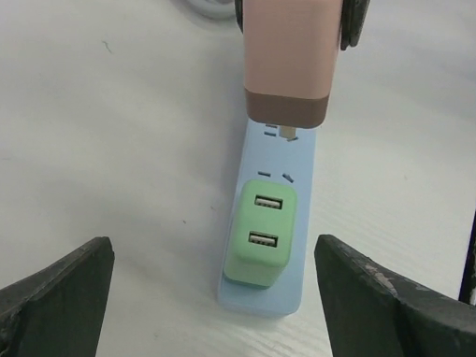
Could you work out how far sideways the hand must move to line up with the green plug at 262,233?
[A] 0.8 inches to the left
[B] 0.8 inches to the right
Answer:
B
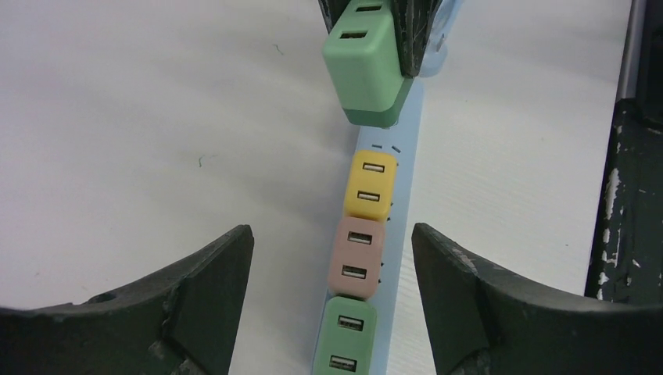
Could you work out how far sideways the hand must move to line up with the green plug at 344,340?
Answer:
0.2 inches to the right
